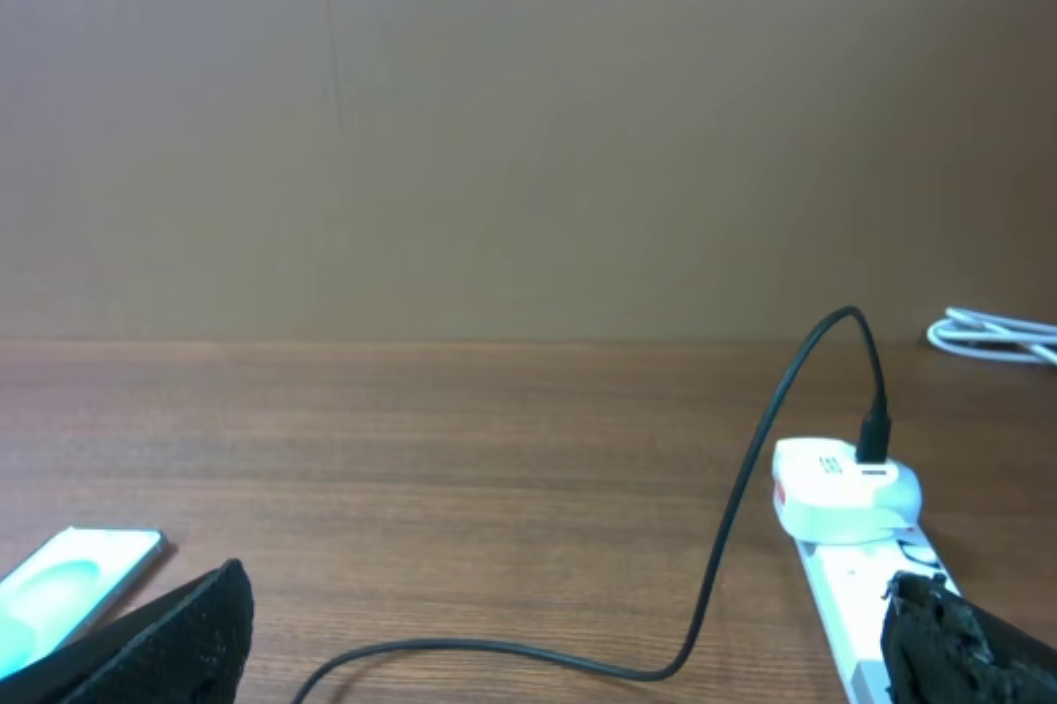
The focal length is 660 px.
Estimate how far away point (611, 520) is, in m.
0.400
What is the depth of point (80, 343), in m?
0.663
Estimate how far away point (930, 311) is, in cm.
62.9
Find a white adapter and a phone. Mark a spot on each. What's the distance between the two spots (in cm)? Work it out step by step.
White adapter: at (849, 504), depth ~ 32.8 cm
Phone: at (69, 581), depth ~ 34.7 cm
Difference across the image ~ 40.9 cm
Depth difference = 34.7 - 32.8 = 1.9 cm
Distance = sqrt(difference across the image**2 + depth difference**2) = sqrt(40.9**2 + 1.9**2) = 40.9 cm
